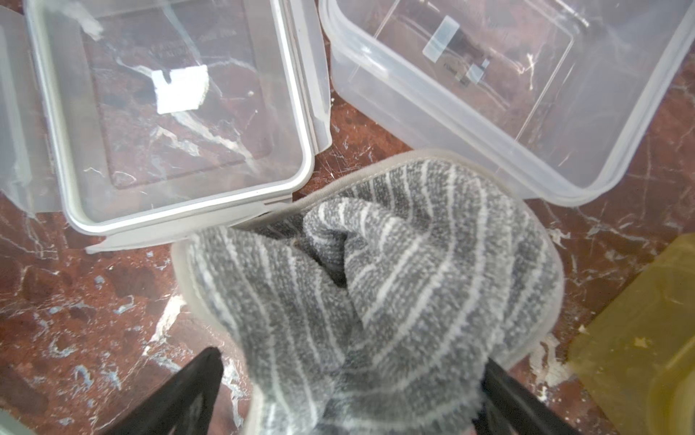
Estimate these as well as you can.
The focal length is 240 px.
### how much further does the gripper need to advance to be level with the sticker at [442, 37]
About 167 mm.

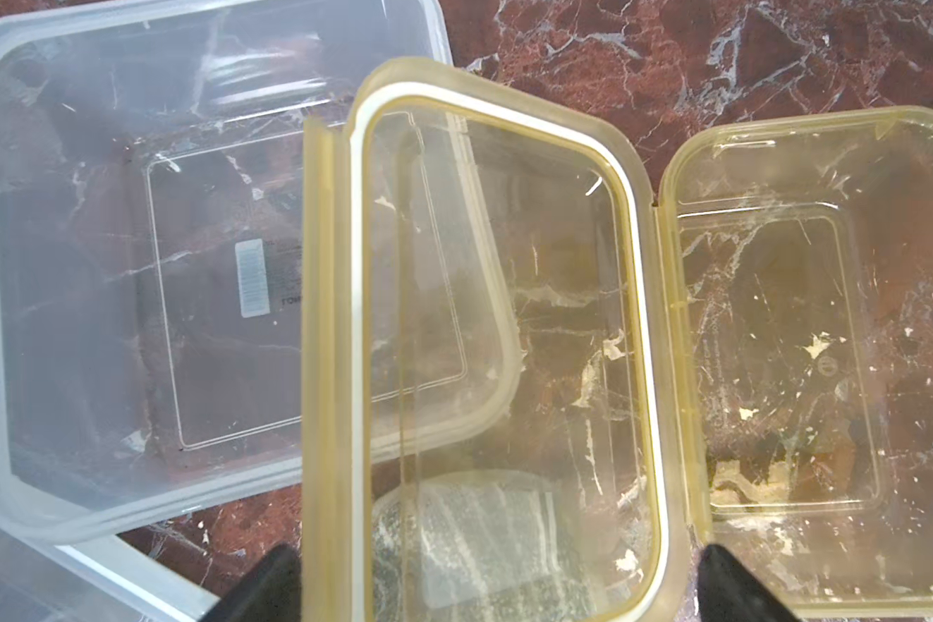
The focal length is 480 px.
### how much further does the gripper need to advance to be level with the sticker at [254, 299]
About 142 mm.

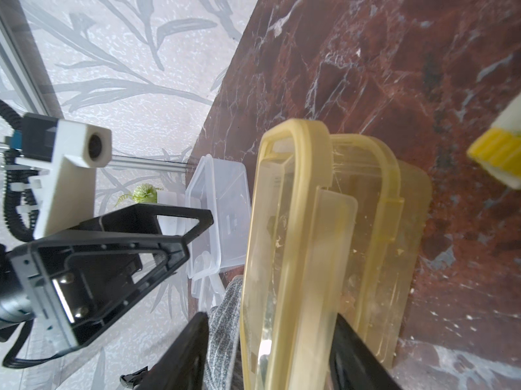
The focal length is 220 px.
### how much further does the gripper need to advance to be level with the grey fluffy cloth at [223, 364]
About 87 mm.

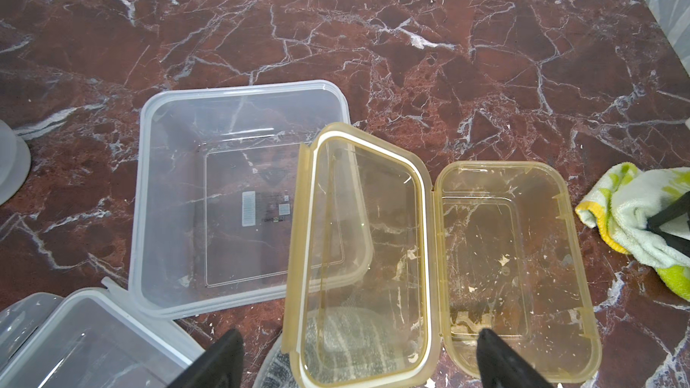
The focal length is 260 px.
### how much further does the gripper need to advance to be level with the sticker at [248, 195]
About 182 mm.

